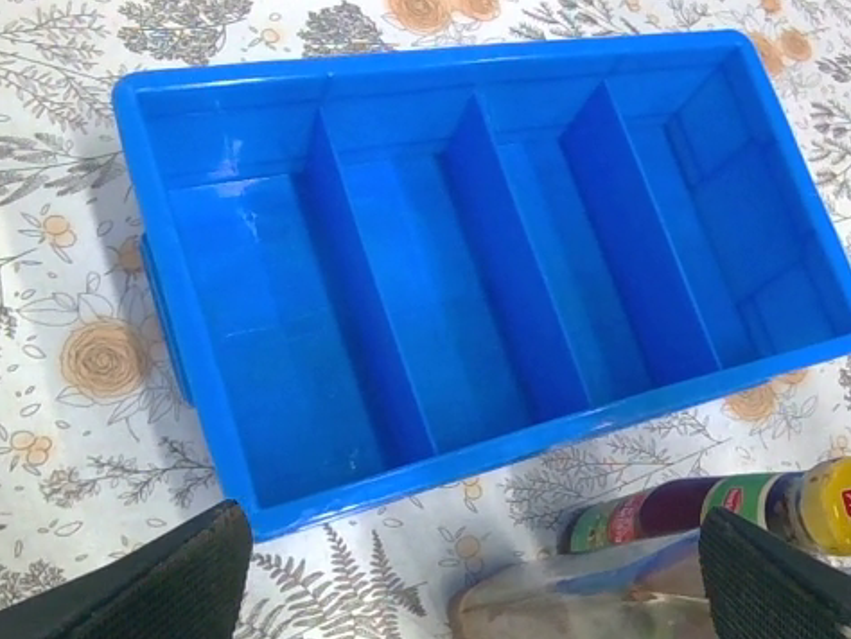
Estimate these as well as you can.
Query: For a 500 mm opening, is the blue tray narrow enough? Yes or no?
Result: yes
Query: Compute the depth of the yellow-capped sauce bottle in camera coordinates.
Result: 247 mm
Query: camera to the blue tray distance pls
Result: 423 mm
